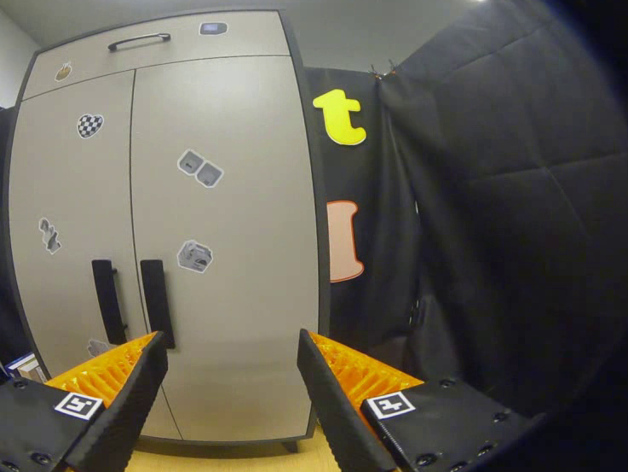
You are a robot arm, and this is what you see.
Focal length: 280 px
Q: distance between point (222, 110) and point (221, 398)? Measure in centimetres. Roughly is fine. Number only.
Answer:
50
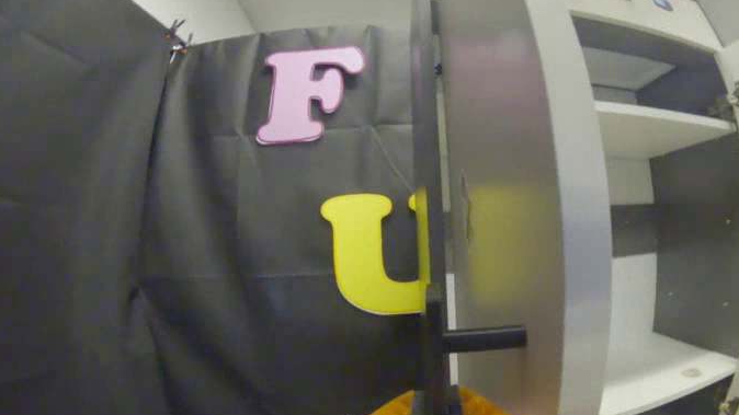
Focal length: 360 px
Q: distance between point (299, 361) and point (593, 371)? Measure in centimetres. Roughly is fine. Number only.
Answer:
67
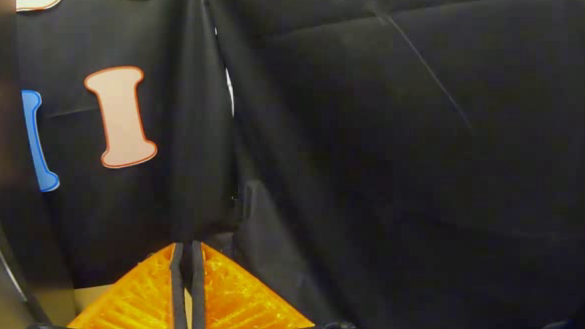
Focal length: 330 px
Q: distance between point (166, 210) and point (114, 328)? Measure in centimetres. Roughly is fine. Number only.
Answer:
89
